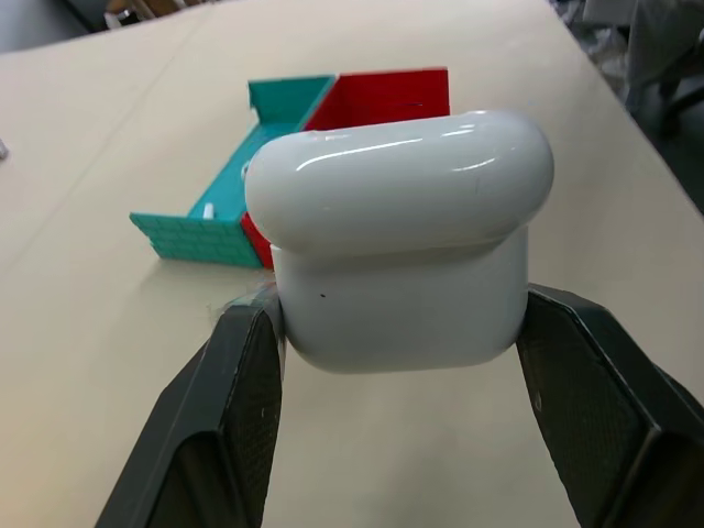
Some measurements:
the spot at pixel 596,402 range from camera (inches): 2.6
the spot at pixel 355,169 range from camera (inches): 2.8
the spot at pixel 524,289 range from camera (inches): 3.3
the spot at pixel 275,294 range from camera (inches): 3.6
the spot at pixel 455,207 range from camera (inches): 2.7
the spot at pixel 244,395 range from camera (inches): 2.6
